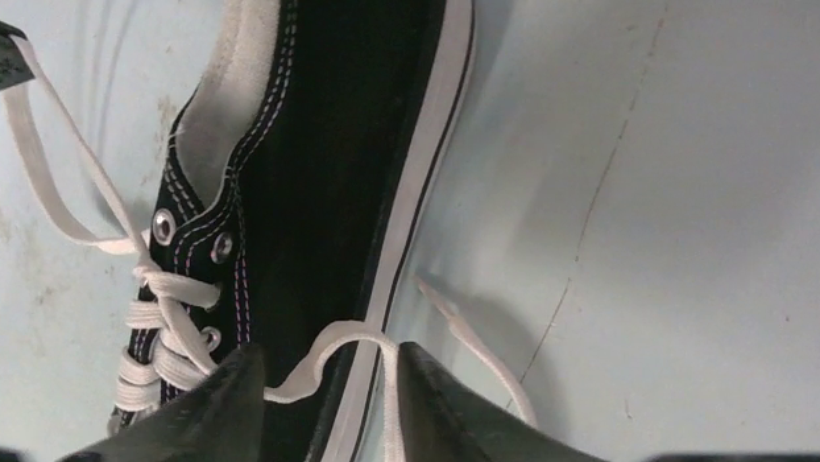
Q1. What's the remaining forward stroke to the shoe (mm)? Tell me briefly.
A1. Approx. 46 mm.

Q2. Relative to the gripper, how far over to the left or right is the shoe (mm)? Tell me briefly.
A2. Roughly 3 mm left.

